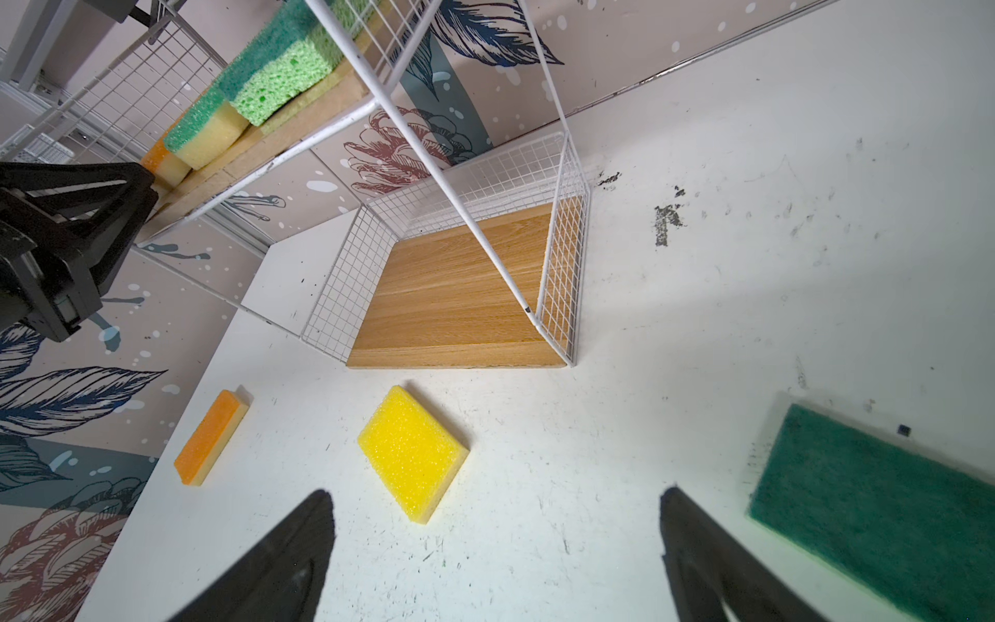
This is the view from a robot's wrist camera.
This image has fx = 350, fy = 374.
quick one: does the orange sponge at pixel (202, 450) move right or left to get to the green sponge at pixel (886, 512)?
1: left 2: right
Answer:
2
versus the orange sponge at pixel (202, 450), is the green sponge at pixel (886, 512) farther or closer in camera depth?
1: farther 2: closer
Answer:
2
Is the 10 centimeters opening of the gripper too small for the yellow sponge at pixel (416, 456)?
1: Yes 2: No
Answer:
2
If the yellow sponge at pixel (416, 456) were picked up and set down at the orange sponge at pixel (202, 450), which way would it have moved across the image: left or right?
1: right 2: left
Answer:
2
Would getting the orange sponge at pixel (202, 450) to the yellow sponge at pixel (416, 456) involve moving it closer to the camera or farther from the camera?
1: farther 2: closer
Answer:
2
